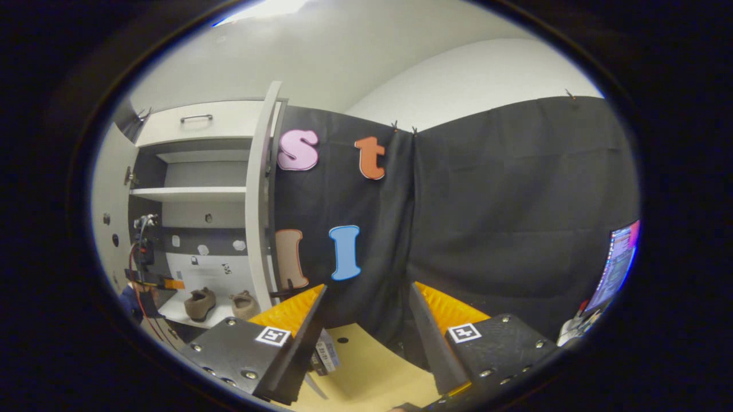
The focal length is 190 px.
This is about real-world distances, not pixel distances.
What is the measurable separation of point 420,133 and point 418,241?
73.5 cm

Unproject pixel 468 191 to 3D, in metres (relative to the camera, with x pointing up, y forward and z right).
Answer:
(0.096, 0.733, 0.459)

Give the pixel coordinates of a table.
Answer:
(366, 371)

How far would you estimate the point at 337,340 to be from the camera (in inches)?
22.93

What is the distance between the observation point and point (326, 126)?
0.790 m

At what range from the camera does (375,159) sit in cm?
88.9

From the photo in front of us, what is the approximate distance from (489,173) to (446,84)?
0.927 metres

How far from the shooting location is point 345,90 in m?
1.678

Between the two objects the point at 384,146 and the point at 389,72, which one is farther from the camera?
the point at 389,72

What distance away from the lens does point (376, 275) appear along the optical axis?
0.865 m

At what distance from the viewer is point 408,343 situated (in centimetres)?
94.4

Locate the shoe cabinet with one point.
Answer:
(194, 171)

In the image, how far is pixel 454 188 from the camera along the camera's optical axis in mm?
796

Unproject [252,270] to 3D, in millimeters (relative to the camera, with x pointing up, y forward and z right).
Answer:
(-76, 164, -127)

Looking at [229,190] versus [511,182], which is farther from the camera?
[511,182]

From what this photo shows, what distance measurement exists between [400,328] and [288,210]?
3.671ft

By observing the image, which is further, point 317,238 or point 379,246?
point 379,246

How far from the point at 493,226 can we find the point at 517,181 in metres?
0.236

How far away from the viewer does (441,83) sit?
0.991 metres
